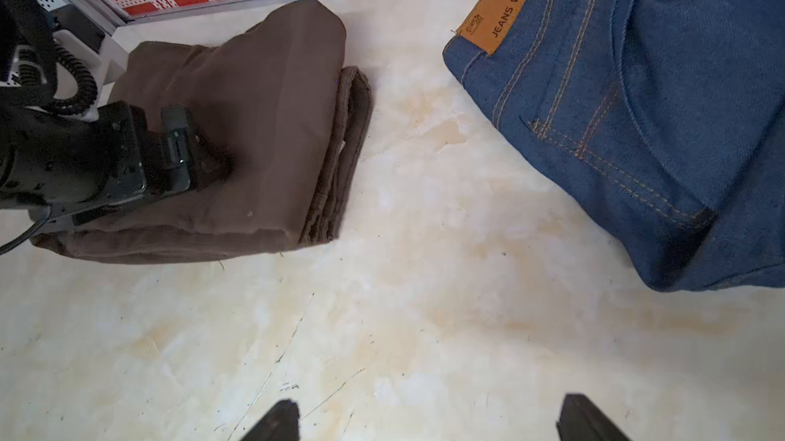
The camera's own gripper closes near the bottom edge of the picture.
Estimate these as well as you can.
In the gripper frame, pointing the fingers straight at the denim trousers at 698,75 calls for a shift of 4.8 inches right and 3.1 inches up.
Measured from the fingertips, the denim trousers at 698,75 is 7.1 inches away.
